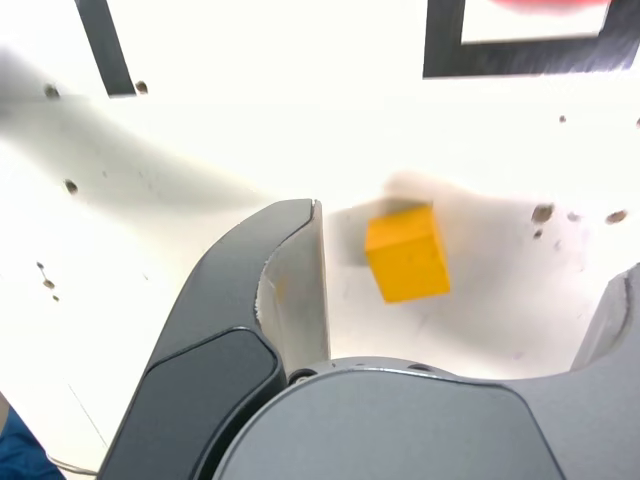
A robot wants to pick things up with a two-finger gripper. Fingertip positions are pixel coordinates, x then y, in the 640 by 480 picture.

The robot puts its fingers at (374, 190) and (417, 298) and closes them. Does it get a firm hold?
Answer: Yes

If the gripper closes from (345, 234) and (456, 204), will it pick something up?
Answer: Yes

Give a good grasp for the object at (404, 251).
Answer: [[360, 257], [458, 234]]

